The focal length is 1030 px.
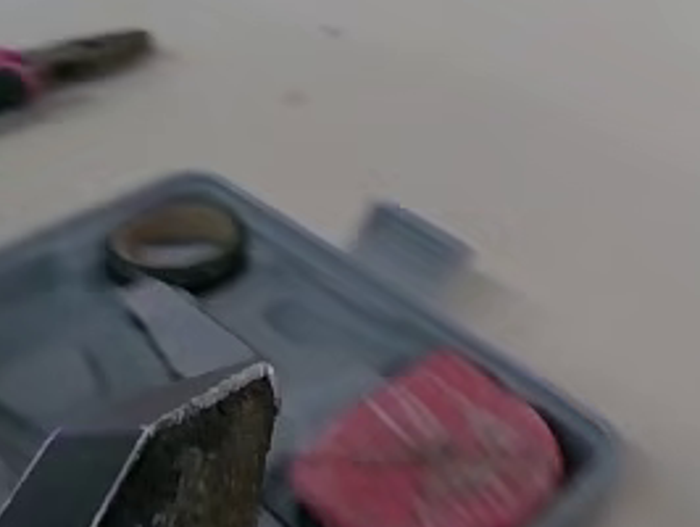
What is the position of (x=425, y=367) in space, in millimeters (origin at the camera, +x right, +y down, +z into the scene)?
(20, 27, 273)

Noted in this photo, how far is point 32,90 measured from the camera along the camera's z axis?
0.48 m

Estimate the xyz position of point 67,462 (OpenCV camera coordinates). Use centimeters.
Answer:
(-1.9, 1.4, 7.4)

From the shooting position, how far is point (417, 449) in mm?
249

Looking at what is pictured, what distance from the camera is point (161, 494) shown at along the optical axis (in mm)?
76

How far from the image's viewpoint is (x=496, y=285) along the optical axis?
339 millimetres

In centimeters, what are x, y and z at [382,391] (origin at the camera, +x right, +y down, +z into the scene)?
(0.9, 3.3, 26.7)

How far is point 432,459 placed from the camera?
0.25 m

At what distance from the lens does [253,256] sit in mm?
344

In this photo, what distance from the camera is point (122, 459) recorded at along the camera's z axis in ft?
0.24

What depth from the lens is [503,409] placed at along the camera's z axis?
0.26m

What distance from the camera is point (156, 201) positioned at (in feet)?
1.19

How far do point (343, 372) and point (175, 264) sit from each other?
72 millimetres
